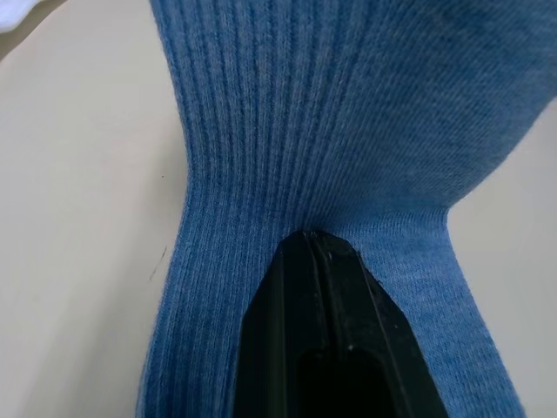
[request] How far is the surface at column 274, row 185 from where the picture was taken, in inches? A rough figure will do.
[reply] 3in.
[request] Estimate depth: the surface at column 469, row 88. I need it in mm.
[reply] I'd estimate 64mm.
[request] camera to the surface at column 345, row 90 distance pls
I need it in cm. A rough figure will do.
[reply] The camera is 7cm from the surface at column 345, row 90.
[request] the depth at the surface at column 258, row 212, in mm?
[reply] It's about 93mm away.
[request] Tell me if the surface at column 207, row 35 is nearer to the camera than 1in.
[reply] No
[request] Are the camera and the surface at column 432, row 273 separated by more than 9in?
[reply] No
